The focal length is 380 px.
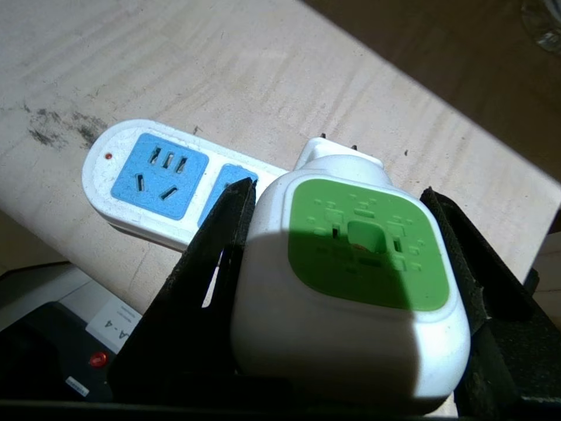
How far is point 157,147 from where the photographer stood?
18.1cm

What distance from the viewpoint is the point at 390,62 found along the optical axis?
24.4cm

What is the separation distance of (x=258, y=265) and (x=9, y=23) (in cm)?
25.2

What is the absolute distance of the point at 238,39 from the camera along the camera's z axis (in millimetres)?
240

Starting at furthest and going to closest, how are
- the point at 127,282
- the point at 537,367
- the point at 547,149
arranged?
the point at 547,149, the point at 127,282, the point at 537,367

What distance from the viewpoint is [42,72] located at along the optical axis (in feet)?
0.732

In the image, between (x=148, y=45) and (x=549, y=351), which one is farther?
(x=148, y=45)

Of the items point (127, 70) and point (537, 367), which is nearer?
point (537, 367)

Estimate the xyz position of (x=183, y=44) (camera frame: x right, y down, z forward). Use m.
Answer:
(-0.060, -0.103, 0.236)

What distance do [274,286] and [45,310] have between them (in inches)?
30.04

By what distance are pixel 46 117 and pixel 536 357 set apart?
0.802 ft

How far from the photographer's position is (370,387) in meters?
0.068

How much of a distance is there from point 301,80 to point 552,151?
0.556 ft

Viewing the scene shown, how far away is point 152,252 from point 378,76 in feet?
0.571

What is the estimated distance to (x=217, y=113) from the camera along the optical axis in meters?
0.222

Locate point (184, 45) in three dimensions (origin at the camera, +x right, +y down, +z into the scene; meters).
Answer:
(-0.059, -0.102, 0.236)

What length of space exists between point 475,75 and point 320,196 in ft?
0.718

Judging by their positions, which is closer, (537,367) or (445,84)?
(537,367)

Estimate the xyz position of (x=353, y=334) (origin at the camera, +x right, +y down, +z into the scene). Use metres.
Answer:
(0.013, 0.023, 0.068)

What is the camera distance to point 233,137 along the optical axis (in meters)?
0.218

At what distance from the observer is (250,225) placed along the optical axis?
93 mm

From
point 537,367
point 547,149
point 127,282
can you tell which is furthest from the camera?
point 547,149

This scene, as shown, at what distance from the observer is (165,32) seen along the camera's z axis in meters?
0.238
